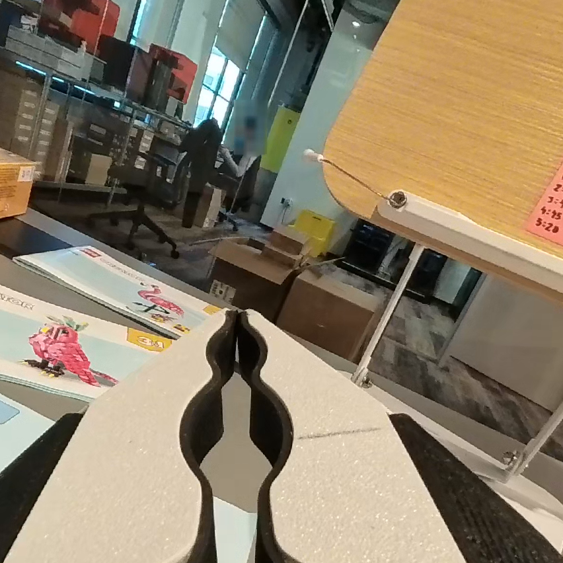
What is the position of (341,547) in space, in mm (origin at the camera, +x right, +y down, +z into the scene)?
(8, 37, 68)

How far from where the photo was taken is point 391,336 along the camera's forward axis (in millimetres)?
4330

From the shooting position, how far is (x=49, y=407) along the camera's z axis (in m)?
0.27

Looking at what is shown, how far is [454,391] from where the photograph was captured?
3.50m

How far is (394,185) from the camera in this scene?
408 mm

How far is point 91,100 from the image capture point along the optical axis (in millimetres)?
4236

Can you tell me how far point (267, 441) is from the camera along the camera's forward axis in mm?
103

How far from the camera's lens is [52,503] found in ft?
0.24

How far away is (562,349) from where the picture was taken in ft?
13.11

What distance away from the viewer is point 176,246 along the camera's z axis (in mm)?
4117
